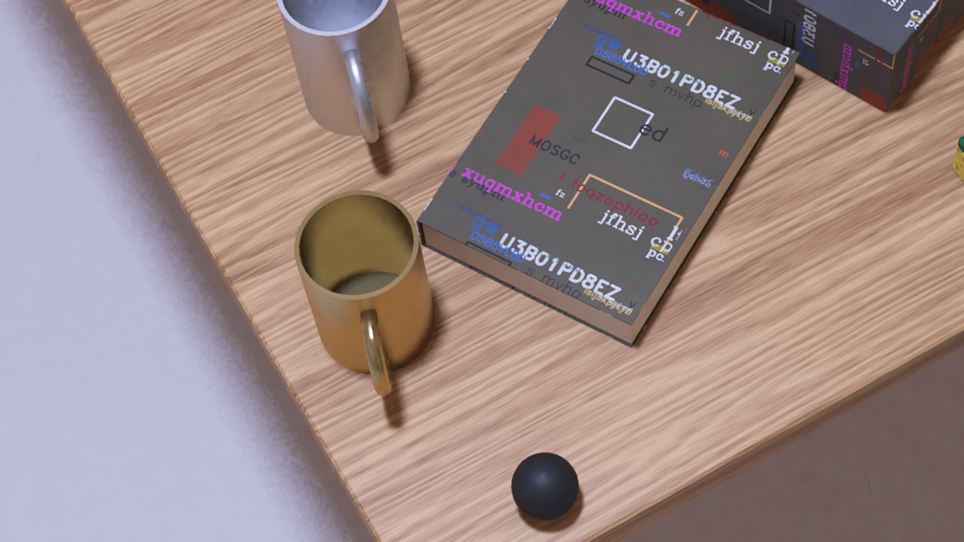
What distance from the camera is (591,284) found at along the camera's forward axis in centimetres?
125.2

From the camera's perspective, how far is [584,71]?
1327 millimetres

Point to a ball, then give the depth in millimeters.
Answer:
(544,486), 1184 millimeters

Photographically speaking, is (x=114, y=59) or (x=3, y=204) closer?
(x=114, y=59)

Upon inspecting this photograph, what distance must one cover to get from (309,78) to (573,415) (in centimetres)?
27.5

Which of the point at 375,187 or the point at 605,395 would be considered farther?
the point at 375,187

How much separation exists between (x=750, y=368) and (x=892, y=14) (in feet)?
0.79

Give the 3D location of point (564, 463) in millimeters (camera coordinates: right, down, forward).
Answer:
(48, 112, 1195)

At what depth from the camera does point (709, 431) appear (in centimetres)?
123.4

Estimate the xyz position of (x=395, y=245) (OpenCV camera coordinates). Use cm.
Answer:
(-5.3, -1.5, 126.2)

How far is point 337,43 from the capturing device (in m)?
1.26

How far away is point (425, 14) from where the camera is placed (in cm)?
139.7

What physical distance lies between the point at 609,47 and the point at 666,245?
0.15 m

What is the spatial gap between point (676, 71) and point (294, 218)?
0.865ft

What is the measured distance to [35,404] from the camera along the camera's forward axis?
200.1 centimetres

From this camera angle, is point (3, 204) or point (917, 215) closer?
point (917, 215)

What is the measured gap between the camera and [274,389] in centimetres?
198.9

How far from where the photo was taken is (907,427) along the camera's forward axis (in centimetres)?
191.9
